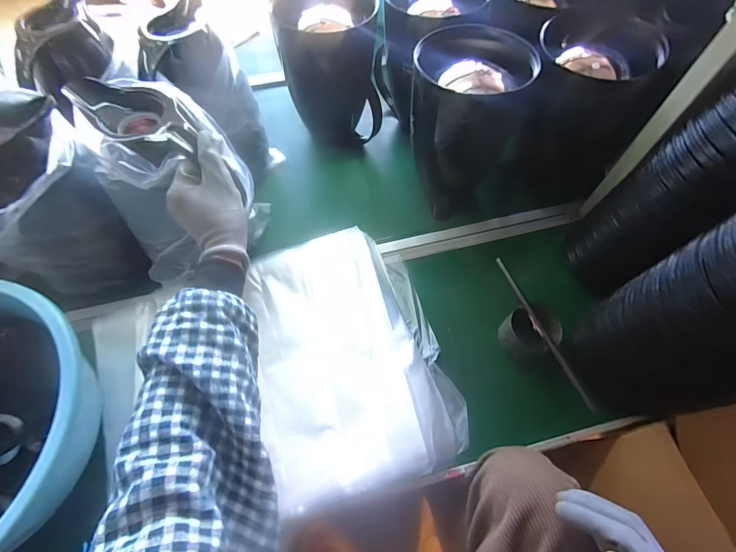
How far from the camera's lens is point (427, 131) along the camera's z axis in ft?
1.90

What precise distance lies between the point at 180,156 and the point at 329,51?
0.33m

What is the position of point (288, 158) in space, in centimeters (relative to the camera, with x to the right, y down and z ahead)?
(-16.8, -24.8, 77.4)

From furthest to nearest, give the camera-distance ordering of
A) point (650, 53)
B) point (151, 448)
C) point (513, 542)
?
point (650, 53) → point (513, 542) → point (151, 448)

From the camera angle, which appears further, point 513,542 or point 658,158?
point 658,158

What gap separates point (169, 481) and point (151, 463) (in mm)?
21

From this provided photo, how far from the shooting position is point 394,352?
0.54 metres

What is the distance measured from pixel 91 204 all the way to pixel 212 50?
28.2 centimetres

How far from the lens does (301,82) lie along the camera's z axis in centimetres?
63.5

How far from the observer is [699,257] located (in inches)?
14.38

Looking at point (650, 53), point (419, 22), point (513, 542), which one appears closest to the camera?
point (513, 542)

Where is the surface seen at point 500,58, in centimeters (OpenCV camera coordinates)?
(19.5, -31.8, 53.7)

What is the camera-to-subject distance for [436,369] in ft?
1.79

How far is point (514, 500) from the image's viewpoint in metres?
0.40

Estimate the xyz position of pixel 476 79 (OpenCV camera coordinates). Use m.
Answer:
(0.165, -0.298, 0.554)

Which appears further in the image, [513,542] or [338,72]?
[338,72]

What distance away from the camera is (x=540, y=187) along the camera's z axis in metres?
0.70

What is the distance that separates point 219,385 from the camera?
307 mm

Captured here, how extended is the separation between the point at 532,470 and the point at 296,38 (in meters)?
0.68

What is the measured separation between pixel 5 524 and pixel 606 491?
2.347 feet

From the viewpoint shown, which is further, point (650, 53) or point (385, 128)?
point (385, 128)

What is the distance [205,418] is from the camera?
31.3 centimetres

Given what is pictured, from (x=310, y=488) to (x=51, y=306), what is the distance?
39.3cm
